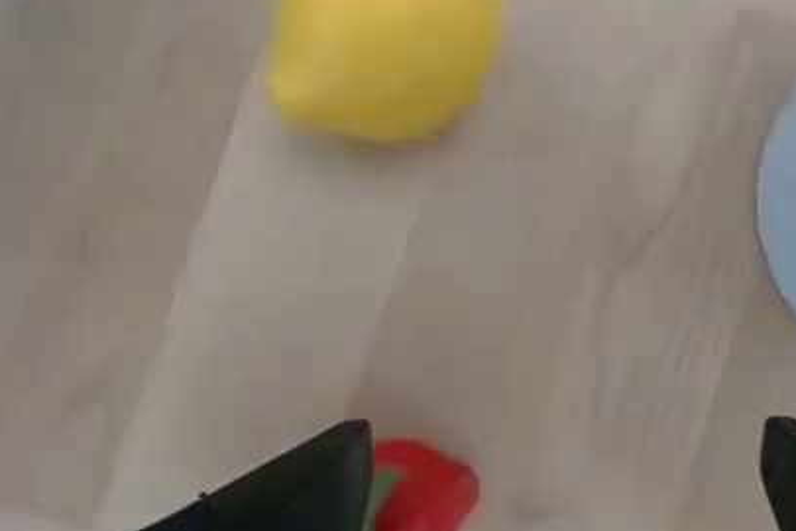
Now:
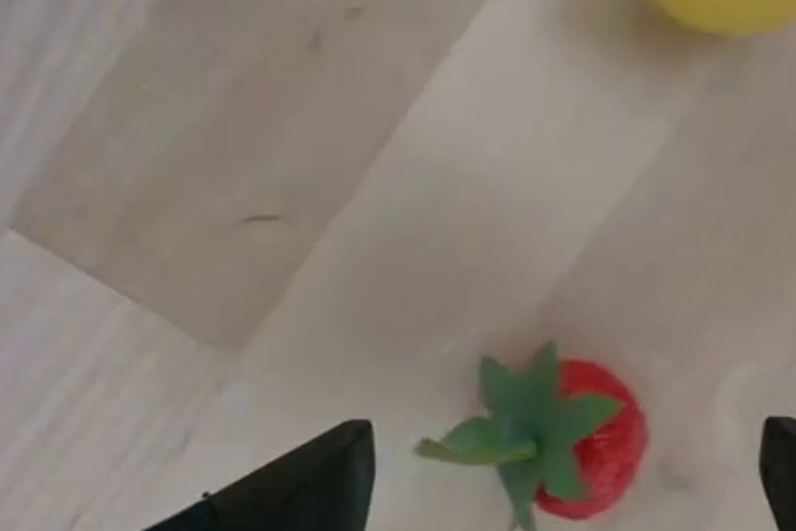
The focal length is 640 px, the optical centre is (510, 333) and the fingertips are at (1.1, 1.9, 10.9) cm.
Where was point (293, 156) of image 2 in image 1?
[94, 335]
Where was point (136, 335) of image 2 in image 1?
out of view
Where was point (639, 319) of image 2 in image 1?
[443, 384]
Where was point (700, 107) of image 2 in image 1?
[437, 188]
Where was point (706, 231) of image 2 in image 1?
[479, 289]
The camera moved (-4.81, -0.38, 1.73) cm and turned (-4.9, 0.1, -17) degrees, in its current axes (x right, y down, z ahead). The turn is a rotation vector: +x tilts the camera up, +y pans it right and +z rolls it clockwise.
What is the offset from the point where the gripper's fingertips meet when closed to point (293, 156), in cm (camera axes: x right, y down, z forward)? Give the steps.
Match in image 1: (94, 335)
Lens distortion: small
With the camera's turn undone = (94, 335) rotated by (4.9, -0.1, 17) degrees = (114, 157)
Shift in x = 114 - 293 = -179 px
Pixels from centre = 114 - 510 = -396 px
Depth = (focal length × move right - pixels from centre × move ahead) / shift = (640 × (-4.81) - (-396) × 1.73) / (-179) = (-3078.4 - (-685.08)) / (-179) = -2393.32 / (-179) = 13.4 cm
Right of the camera = (x - centre x) × depth / focal length = (293 - 510) × 13.4 / 640 = -4.5 cm
Down from the camera = (y - centre y) × depth / focal length = (156 - 333) × 13.4 / 640 = -3.7 cm
From the fingertips = (right, down, depth) - fingertips = (-4.5, -3.7, 13.4) - (1.1, 1.9, 10.9) = (-5.6, -5.6, 2.5) cm
Between the fingers? no
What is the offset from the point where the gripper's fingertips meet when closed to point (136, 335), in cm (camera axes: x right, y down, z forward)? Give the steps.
Match in image 1: out of view, so can't triangulate
Estimated depth ≈ 12.7 cm
Right of the camera = (x - centre x) × depth / focal length = (136 - 510) × 12.7 / 640 = -7.4 cm
Down from the camera = (y - centre y) × depth / focal length = (335 - 333) × 12.7 / 640 = 0.0 cm
From the fingertips = (right, down, depth) - fingertips = (-7.4, 0.0, 12.7) - (1.1, 1.9, 10.9) = (-8.5, -1.9, 1.8) cm
Between the fingers? no
